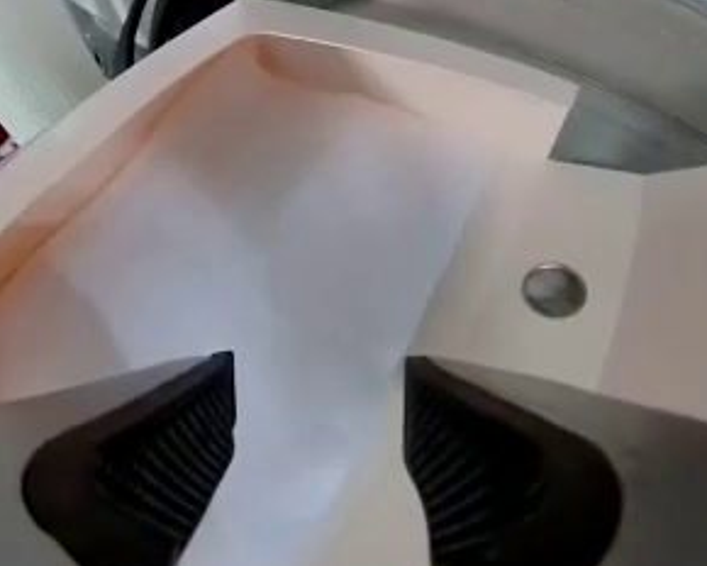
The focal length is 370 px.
Query: Please report the distance between the lens and pixel (459, 372).
Result: approx. 0.102 m
Query: Say how much deeper pixel (554, 54) sits than pixel (176, 457).
Result: approx. 0.159 m
Query: Find the distance between pixel (398, 89) and pixel (162, 120).
Result: approx. 0.140 m
Query: i need the depth for pixel (162, 120)
Result: approx. 0.181 m
